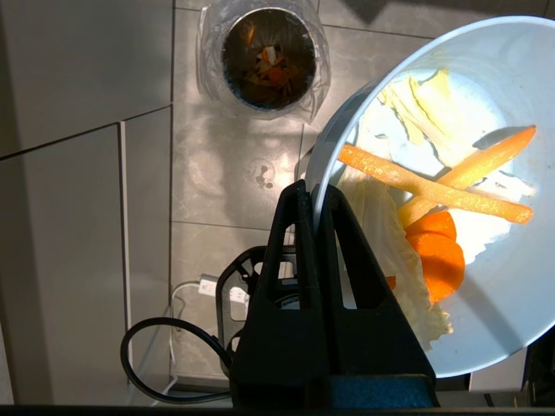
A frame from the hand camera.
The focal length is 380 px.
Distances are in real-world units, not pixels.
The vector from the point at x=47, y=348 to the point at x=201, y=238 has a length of 72.3 centimetres.
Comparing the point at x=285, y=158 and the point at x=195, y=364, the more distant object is the point at x=195, y=364.
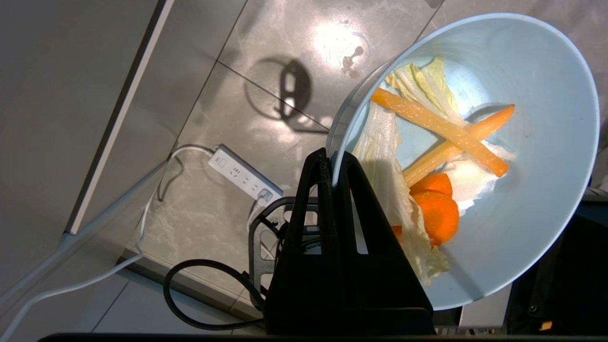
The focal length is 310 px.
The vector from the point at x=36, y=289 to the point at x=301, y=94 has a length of 60.1 centimetres.
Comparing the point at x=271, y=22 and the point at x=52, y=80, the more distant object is the point at x=271, y=22.
